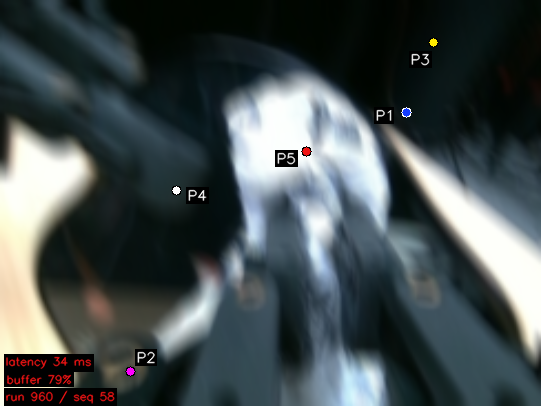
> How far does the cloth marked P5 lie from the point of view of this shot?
approx. 88 millimeters
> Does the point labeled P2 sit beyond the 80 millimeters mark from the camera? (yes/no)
no
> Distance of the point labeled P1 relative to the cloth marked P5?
approx. 1617 millimeters
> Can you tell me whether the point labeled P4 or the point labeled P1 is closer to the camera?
the point labeled P4
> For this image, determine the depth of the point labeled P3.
approx. 1368 millimeters
